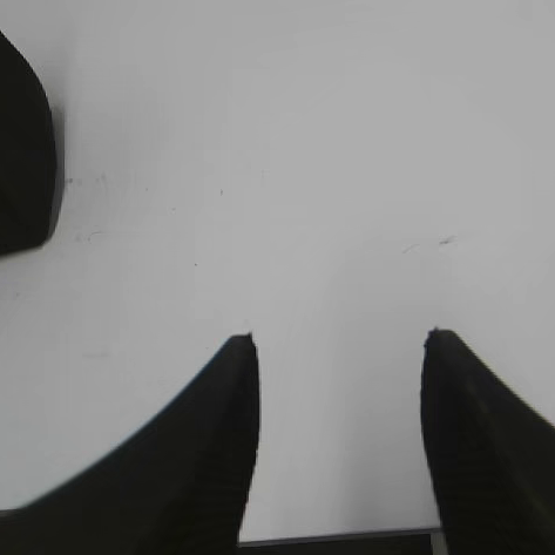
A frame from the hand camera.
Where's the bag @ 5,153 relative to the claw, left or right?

Left.

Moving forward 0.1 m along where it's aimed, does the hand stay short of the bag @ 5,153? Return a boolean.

True

